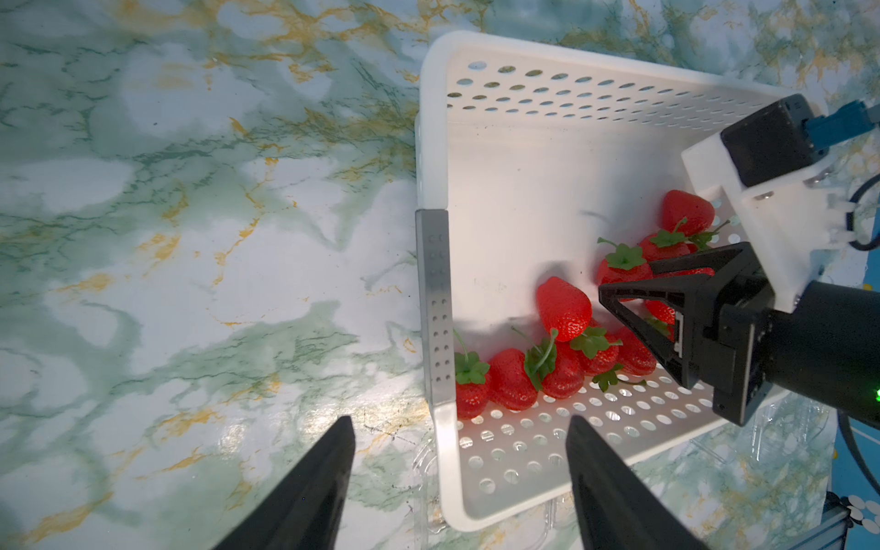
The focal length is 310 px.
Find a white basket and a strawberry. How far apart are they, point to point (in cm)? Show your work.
White basket: pixel (545, 176), depth ≈ 23.7 cm
Strawberry: pixel (563, 304), depth ≈ 22.8 cm
Offset in the image plane ≈ 9.1 cm
Depth offset = 23.7 − 22.8 = 0.9 cm
Total distance = √(offset in the image plane² + depth offset²) = √(9.1² + 0.9²) = 9.1 cm
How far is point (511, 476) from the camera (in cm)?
17.3
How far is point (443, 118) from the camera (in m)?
0.12
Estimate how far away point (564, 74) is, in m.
0.15
